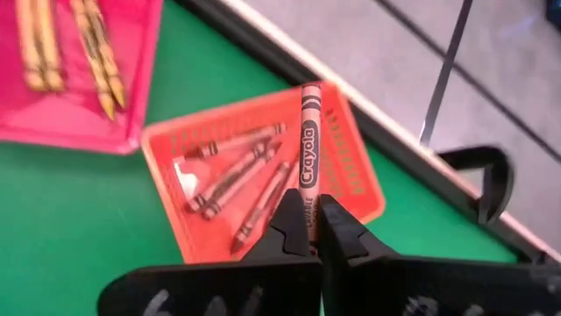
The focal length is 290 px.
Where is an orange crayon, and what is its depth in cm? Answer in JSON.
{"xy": [216, 203], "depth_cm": 22.9}
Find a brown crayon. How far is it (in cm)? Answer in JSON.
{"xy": [264, 201], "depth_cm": 24.5}
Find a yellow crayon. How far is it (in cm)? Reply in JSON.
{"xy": [111, 67], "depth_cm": 21.1}
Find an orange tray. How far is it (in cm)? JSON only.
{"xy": [176, 136], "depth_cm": 18.8}
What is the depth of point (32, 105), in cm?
19.5
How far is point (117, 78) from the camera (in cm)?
21.2
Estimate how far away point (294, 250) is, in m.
0.065
